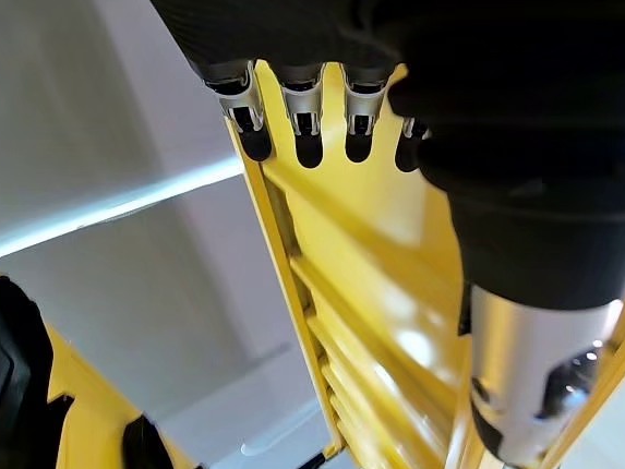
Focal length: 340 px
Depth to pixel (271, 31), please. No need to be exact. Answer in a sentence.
Along the camera's viewing axis, pixel (271, 31) is 8 cm out.
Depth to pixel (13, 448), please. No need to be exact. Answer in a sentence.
Along the camera's viewing axis, pixel (13, 448) is 28 cm out.
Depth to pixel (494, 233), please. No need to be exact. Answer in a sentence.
Along the camera's viewing axis, pixel (494, 233) is 6 cm out.
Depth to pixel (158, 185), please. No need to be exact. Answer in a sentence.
Along the camera's viewing axis, pixel (158, 185) is 86 cm out.
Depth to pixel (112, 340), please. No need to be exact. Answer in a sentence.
Along the camera's viewing axis, pixel (112, 340) is 97 cm out.
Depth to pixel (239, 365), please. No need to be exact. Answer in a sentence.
Along the camera's viewing axis, pixel (239, 365) is 123 cm out.
